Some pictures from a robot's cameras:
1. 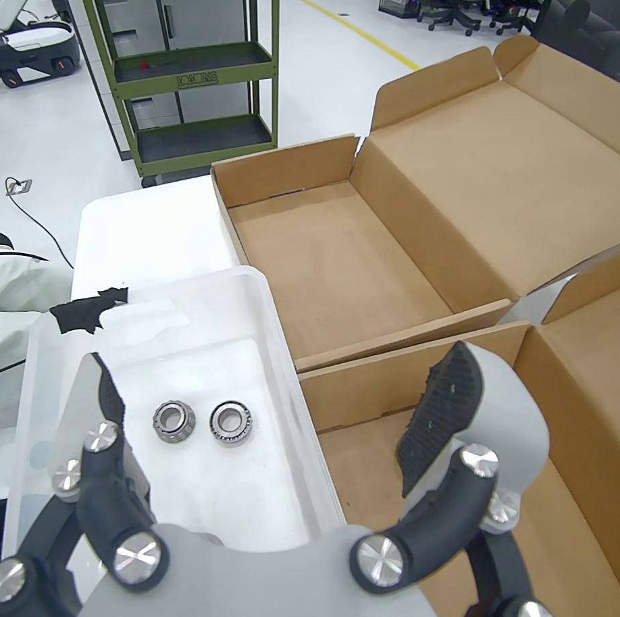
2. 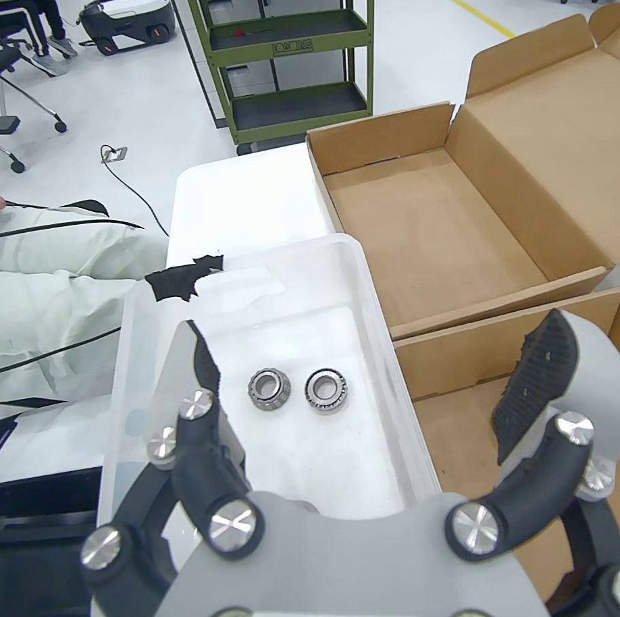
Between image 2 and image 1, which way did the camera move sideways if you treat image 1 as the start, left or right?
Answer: Left
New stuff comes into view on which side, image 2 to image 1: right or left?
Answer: Right
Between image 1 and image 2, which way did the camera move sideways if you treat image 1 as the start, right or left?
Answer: Left
